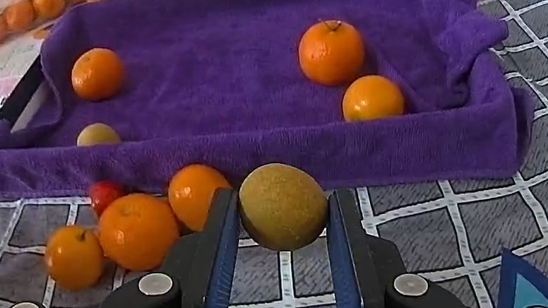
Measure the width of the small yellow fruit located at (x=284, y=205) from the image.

2.3 centimeters

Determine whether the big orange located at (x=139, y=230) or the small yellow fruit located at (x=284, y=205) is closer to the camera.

The small yellow fruit

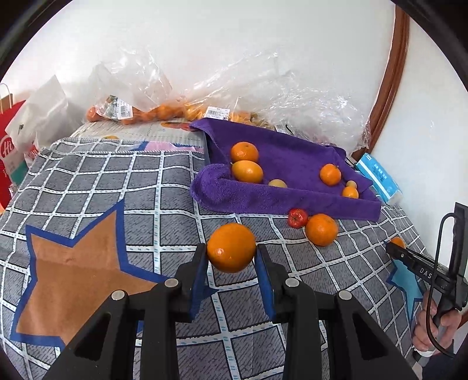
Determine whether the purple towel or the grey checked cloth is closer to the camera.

The grey checked cloth

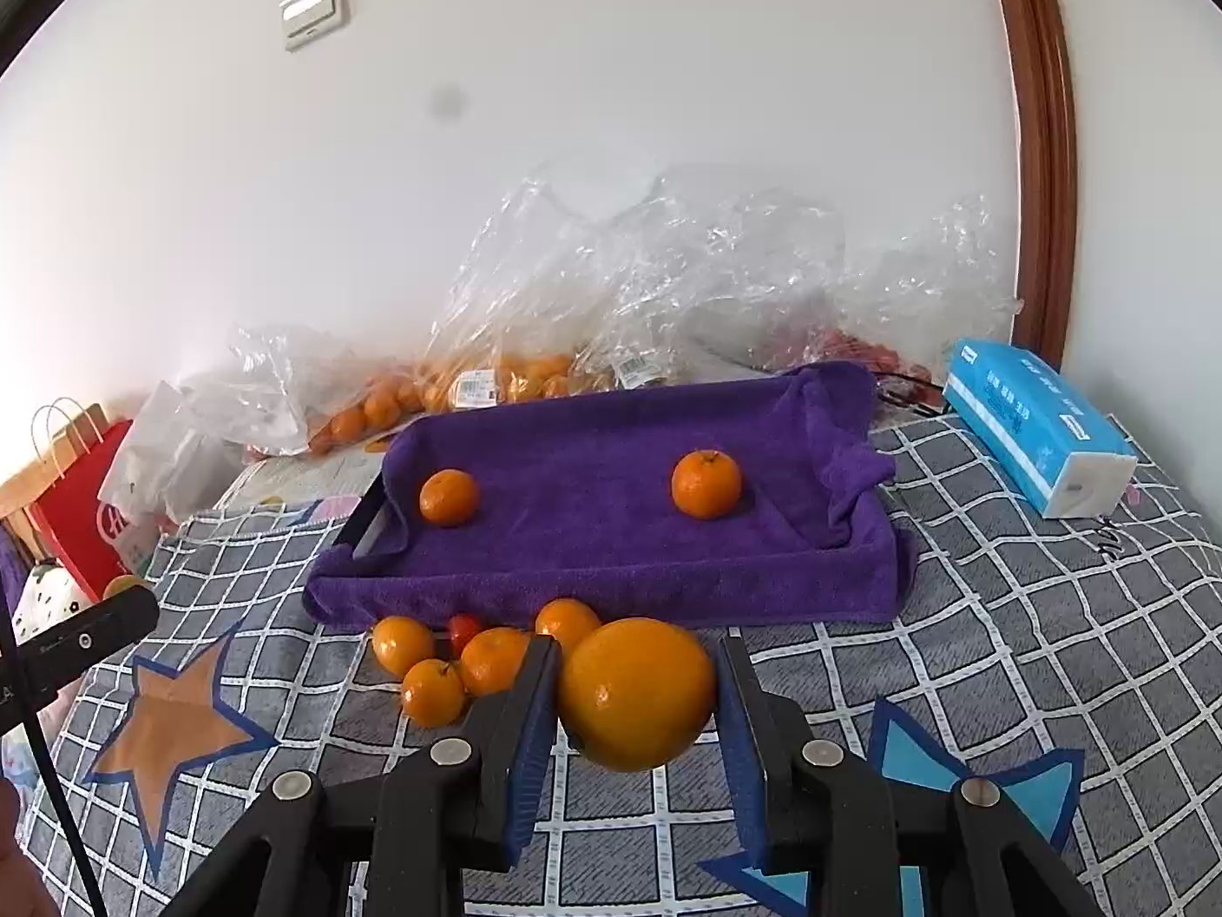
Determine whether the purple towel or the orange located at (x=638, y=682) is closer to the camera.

The orange

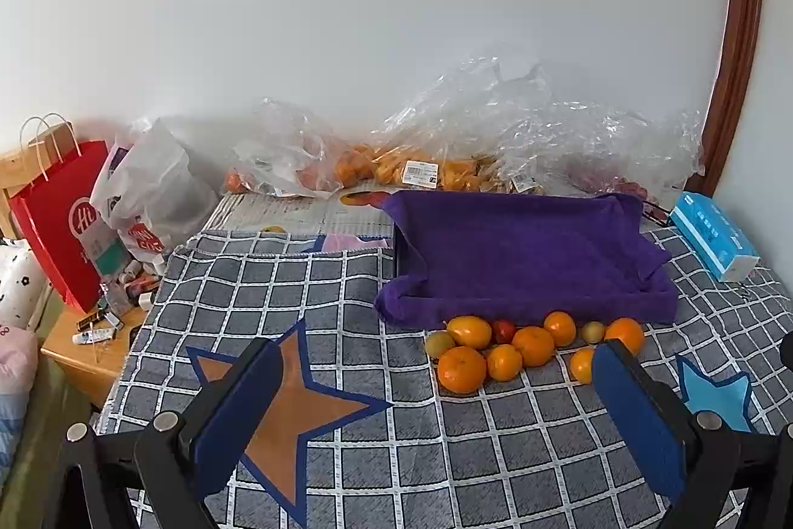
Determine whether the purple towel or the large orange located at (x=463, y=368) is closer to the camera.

The large orange

